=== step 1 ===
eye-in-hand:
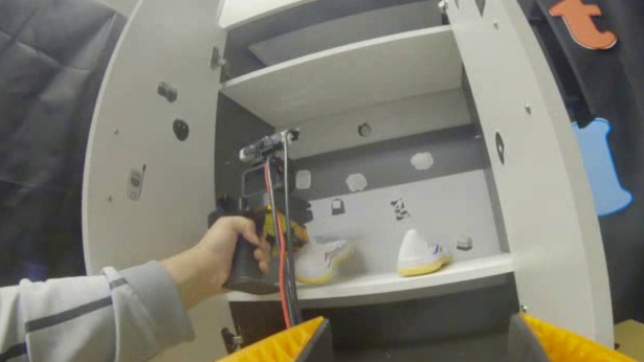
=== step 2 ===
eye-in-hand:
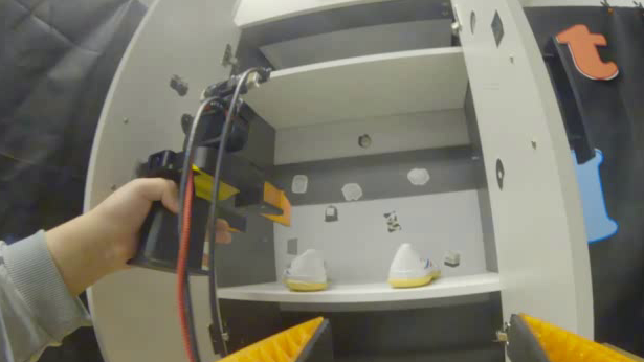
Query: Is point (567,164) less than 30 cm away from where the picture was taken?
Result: Yes.
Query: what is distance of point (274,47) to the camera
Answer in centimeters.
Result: 80.1 cm.
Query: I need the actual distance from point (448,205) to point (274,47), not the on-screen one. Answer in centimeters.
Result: 62.2 cm.
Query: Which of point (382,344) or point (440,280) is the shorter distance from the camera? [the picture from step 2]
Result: Point (440,280).
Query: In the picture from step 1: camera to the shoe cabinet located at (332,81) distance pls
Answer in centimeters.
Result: 70.1 cm.
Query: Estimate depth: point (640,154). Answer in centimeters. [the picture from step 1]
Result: 63.1 cm.
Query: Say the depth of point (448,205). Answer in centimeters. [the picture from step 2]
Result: 72.6 cm.
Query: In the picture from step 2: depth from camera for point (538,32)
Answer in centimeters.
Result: 88.5 cm.
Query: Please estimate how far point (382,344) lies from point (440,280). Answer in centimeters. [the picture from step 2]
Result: 28.6 cm.
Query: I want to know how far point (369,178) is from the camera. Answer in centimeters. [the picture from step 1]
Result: 79.1 cm.
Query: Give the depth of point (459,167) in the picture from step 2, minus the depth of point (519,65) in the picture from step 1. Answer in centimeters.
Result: 52.4 cm.
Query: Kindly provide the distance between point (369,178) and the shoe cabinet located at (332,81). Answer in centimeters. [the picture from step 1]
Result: 27.1 cm.
